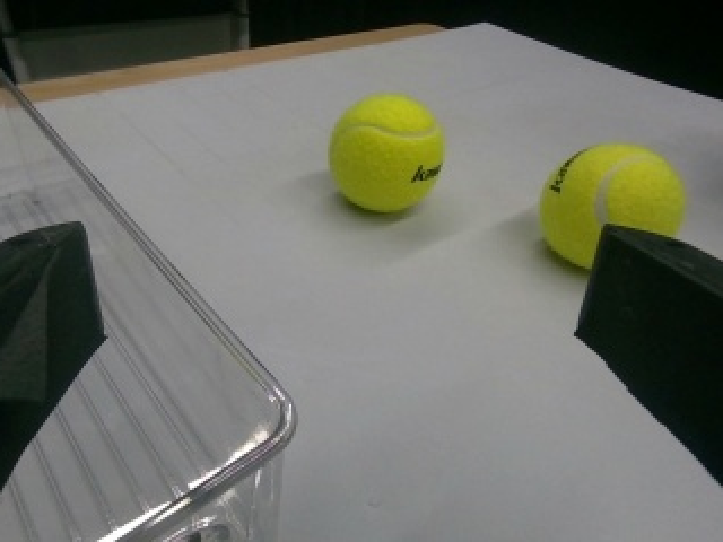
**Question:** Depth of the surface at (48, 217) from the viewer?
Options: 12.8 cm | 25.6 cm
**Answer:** 25.6 cm

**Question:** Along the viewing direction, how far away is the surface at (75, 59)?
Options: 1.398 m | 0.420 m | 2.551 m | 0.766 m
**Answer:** 1.398 m

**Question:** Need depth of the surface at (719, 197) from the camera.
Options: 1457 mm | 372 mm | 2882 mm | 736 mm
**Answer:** 372 mm

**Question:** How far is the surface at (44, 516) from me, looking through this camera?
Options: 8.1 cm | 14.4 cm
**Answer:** 14.4 cm

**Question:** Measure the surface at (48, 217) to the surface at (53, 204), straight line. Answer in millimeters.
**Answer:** 13 mm

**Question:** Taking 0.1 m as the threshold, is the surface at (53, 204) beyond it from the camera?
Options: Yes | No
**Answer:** Yes

